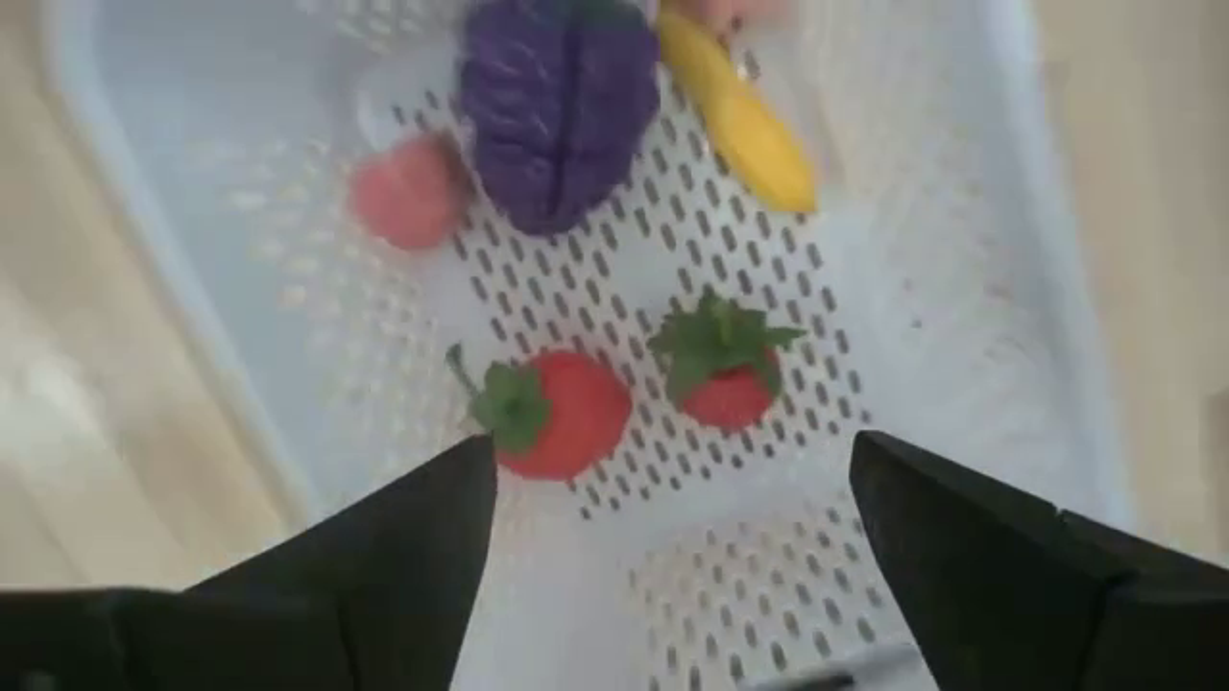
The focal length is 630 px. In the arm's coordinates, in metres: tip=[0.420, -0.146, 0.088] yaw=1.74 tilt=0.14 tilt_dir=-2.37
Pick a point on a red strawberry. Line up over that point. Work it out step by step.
Red strawberry: pixel (552, 404)
Where the gripper would land: (673, 335)
Gap right in the image ≈ -0.037 m
Gap up in the image ≈ -0.018 m
Image right, in the arm's axes = (cos(yaw), sin(yaw)) = (cos(1.74), sin(1.74)) = (-0.168, 0.986)
Image up, in the arm's axes = (-sin(yaw), cos(yaw)) = (-0.986, -0.168)
Move = gap right × image right + gap up × image up = -0.037 × (-0.168, 0.986) + (-0.018) × (-0.986, -0.168) = (0.024, -0.033) m
Target = tip + move = (0.420, -0.146) + (0.024, -0.033) = (0.444, -0.179) m
Distance to move = √(0.024² + (-0.033)²) = 0.041 m
Lined up before the move (within 0.02 m)? 0.041 ≥ 0.02, so no
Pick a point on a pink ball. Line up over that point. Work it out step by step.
Pink ball: pixel (411, 190)
Where the gripper would land: (673, 335)
Gap right in the image ≈ -0.074 m
Gap up in the image ≈ 0.045 m
Image right, in the arm's axes = (cos(yaw), sin(yaw)) = (cos(1.74), sin(1.74)) = (-0.168, 0.986)
Image up, in the arm's axes = (-sin(yaw), cos(yaw)) = (-0.986, -0.168)
Move = gap right × image right + gap up × image up = -0.074 × (-0.168, 0.986) + 0.045 × (-0.986, -0.168) = (-0.032, -0.081) m
Target = tip + move = (0.420, -0.146) + (-0.032, -0.081) = (0.388, -0.227) m
Distance to move = √((-0.032)² + (-0.081)²) = 0.087 m
Lined up before the move (within 0.02 m)? 0.087 ≥ 0.02, so no
